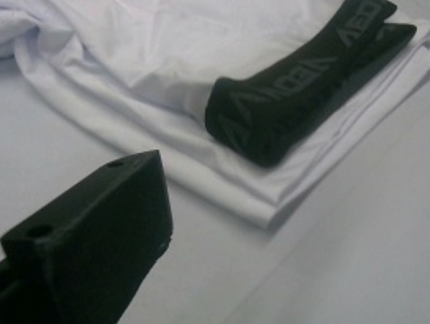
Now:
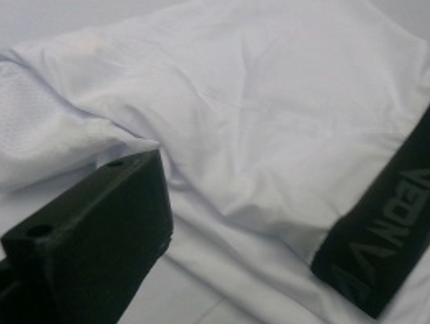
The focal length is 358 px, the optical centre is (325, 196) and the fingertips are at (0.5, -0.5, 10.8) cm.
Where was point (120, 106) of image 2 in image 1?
out of view
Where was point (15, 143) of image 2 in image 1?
out of view
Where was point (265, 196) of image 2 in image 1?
[165, 68]
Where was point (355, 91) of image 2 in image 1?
[266, 2]
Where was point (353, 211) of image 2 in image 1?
[244, 80]
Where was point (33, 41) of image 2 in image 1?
out of view
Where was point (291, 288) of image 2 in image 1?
[188, 146]
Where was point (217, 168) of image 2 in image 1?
[128, 54]
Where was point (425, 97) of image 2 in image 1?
[333, 8]
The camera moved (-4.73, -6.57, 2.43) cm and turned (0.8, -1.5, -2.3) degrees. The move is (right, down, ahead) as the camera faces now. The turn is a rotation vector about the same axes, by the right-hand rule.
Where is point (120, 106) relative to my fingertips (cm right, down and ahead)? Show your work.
Match in image 1: out of view, so can't triangulate
Depth ≈ 17.3 cm
Right of the camera = (x − centre x) × depth / focal length = (120 − 325) × 17.3 / 358 = -9.9 cm
Down from the camera = (y − centre y) × depth / focal length = (106 − 196) × 17.3 / 358 = -4.3 cm
From the fingertips = (right, down, depth) − fingertips = (-9.9, -4.3, 17.3) − (0.5, -0.5, 10.8) = (-10.4, -3.8, 6.5) cm
Between the fingers? no
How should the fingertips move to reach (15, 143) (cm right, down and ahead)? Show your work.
Match in image 1: out of view, so can't triangulate
Depth ≈ 15.9 cm
Right of the camera = (x − centre x) × depth / focal length = (15 − 325) × 15.9 / 358 = -13.8 cm
Down from the camera = (y − centre y) × depth / focal length = (143 − 196) × 15.9 / 358 = -2.4 cm
From the fingertips = (right, down, depth) − fingertips = (-13.8, -2.4, 15.9) − (0.5, -0.5, 10.8) = (-14.3, -1.9, 5.1) cm
Between the fingers? no
